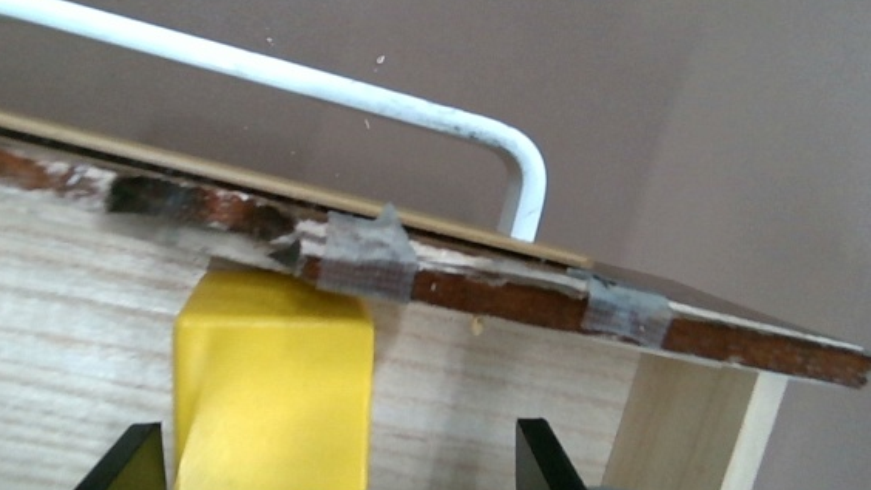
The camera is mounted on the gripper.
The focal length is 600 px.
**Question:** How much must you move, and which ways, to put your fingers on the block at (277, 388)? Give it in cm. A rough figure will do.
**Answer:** left: 1 centimeter, up: 2 centimeters and back: 2 centimeters

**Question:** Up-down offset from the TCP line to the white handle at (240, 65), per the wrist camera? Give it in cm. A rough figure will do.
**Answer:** up: 10 centimeters

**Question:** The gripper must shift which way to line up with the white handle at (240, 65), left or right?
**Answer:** left

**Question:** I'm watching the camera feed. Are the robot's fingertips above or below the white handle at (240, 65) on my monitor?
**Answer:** below

